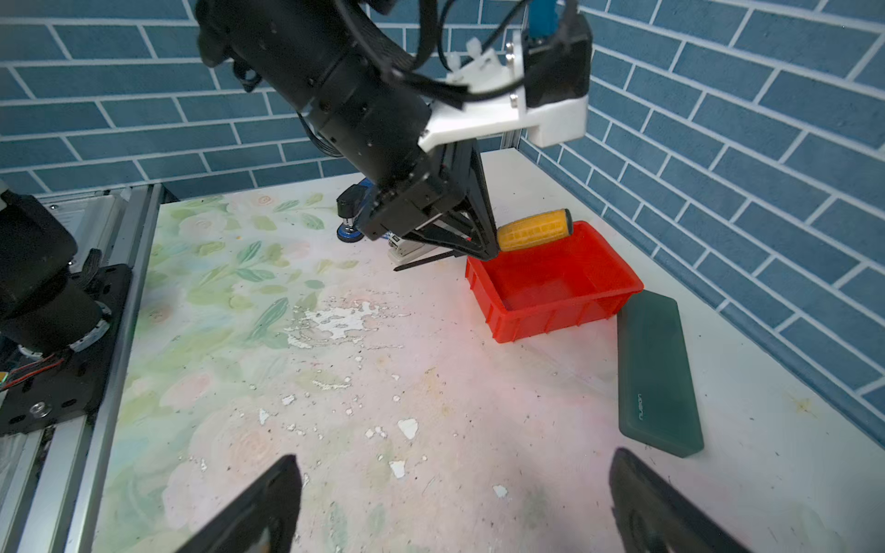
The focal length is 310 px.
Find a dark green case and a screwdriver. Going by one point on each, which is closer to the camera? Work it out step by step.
Dark green case: at (659, 419), depth ≈ 31.7 cm
Screwdriver: at (539, 229), depth ≈ 24.6 cm
Depths: 24.6 < 31.7
Answer: screwdriver
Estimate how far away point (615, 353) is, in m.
0.391
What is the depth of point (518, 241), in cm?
25.2
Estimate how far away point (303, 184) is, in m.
0.591
